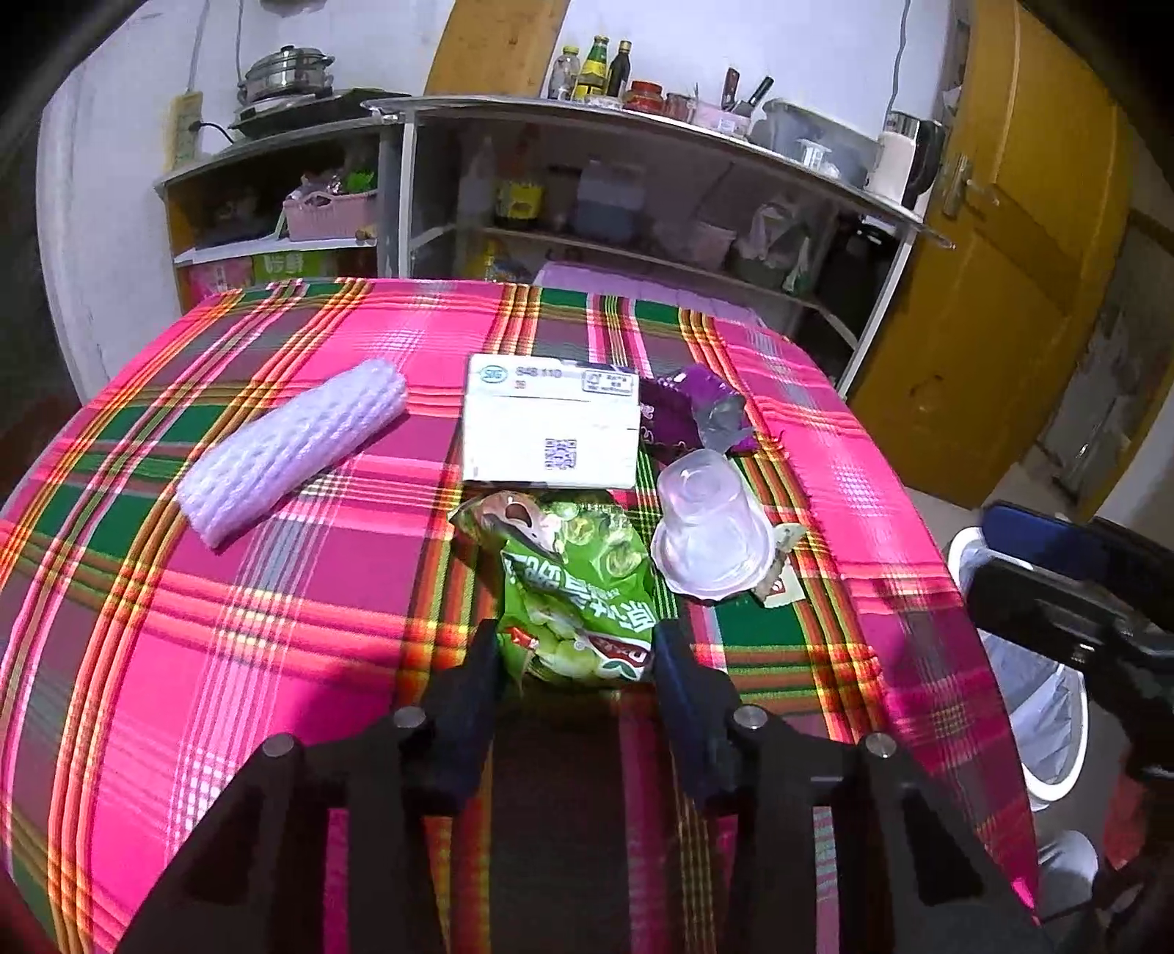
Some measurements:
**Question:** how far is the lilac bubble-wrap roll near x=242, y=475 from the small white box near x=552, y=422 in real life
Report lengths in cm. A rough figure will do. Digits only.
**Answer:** 12

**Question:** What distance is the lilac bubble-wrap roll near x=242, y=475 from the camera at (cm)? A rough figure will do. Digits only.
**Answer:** 13

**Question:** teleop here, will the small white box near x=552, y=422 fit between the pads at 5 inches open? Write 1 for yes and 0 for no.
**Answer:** 1

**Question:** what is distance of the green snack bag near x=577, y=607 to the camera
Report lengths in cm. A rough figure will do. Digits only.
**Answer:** 11

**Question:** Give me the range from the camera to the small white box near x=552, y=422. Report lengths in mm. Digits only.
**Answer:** 125

